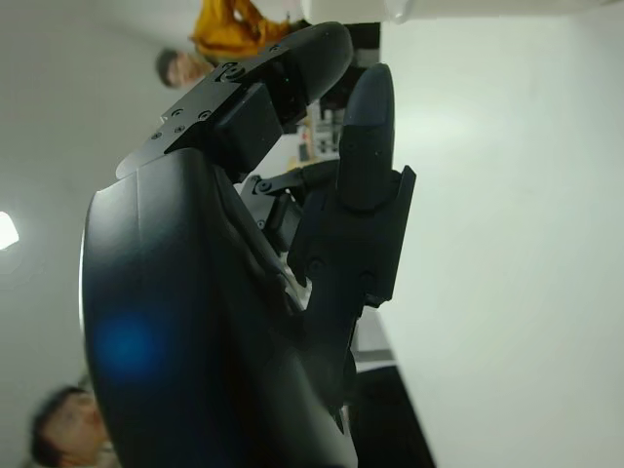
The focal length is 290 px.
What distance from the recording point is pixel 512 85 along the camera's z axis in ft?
0.772

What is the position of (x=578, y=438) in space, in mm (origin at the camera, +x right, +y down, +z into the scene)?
(207, 160, 208)

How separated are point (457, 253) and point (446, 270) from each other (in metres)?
0.043

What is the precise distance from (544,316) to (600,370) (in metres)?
0.051

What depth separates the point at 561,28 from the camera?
18.8 centimetres

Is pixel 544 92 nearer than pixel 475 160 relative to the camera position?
Yes

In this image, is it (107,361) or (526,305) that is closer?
(107,361)

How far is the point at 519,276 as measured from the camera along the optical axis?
10.08 inches

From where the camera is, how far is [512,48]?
0.754ft

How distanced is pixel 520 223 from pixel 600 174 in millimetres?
78

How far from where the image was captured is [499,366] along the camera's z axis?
0.983ft

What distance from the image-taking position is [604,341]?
0.603 feet

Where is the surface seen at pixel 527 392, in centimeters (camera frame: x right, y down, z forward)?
(20.5, 15.3, 26.2)

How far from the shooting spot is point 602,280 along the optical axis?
0.598ft

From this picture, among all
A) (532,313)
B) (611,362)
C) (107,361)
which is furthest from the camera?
(532,313)

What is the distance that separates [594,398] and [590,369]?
2.0cm

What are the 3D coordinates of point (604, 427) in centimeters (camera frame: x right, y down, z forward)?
(20.5, 13.7, 18.5)

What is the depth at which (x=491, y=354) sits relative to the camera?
31.1 centimetres

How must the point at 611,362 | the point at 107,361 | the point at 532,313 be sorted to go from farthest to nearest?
the point at 532,313 → the point at 611,362 → the point at 107,361

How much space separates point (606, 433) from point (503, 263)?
140 millimetres

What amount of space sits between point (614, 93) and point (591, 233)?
86 millimetres

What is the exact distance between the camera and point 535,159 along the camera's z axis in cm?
22.3

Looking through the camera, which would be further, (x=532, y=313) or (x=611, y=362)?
(x=532, y=313)
